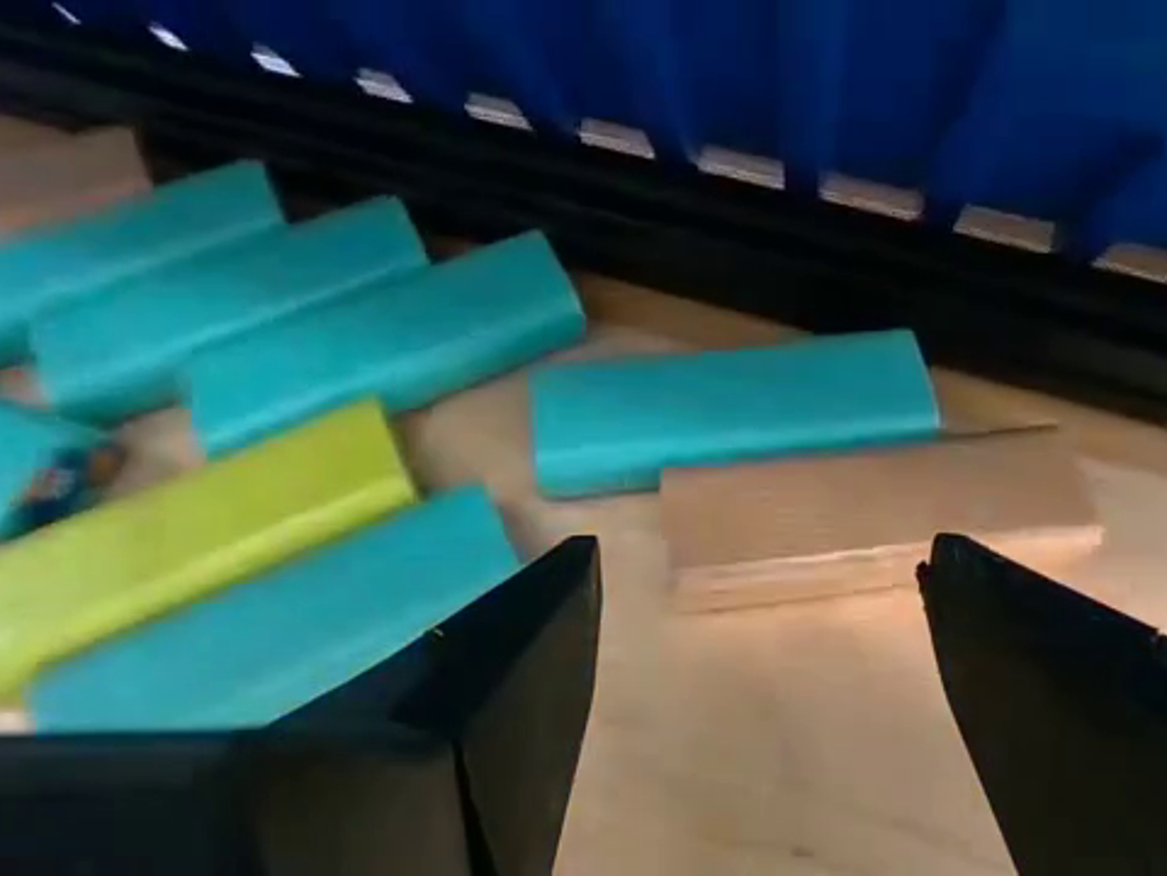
Q1. In 'from the camera, the lime block at [176, 548] is on the ___ of the teal block at [730, 410]', which option is correct, left or right?
A1. left

Q2. In the camera's view, should the gripper head right or left to get from the teal block at [730, 410] to the lime block at [176, 548]?
A2. left

Q3. If I push the tan block at [876, 529] from its left side, will it move away from the centre or toward the centre of the photo?
A3. away from the centre

